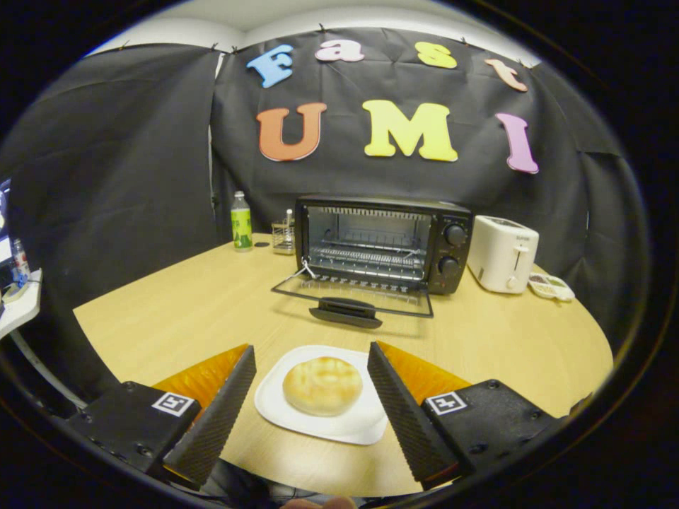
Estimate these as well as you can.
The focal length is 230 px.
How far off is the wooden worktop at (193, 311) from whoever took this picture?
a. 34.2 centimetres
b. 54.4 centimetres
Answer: a
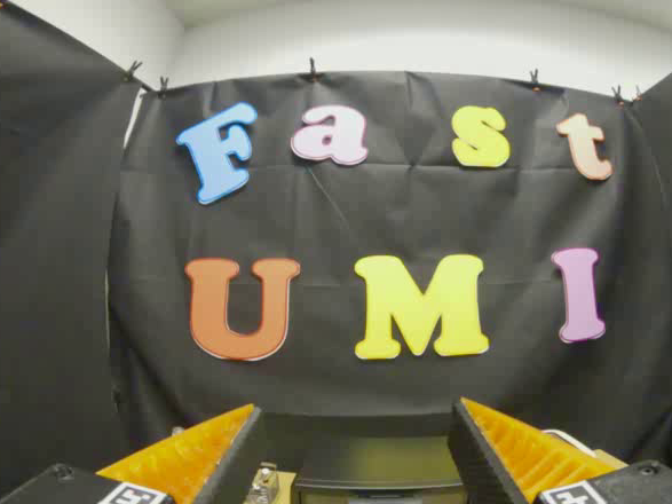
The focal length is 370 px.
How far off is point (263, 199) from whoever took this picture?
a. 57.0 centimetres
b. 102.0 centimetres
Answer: b
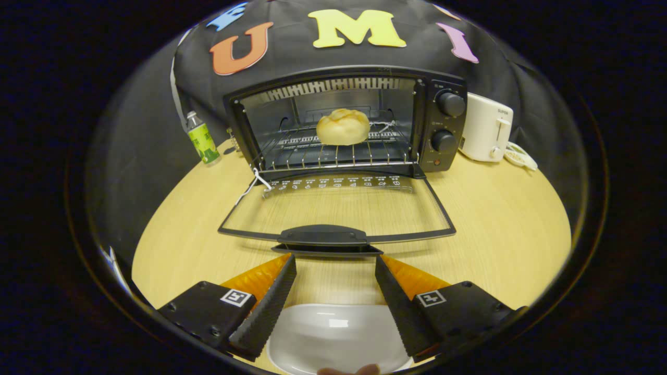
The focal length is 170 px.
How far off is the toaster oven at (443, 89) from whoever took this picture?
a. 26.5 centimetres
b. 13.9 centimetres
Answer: b
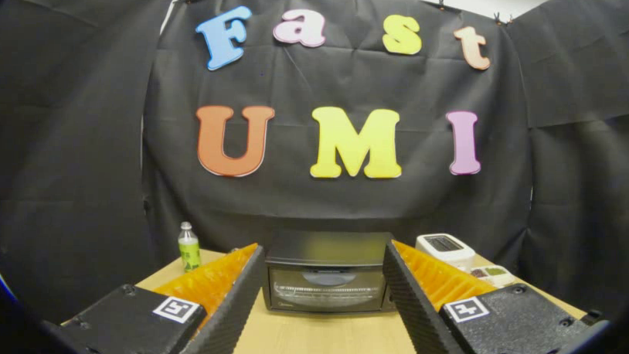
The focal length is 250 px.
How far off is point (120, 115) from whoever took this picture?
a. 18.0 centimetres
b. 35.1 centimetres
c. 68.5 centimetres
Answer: c
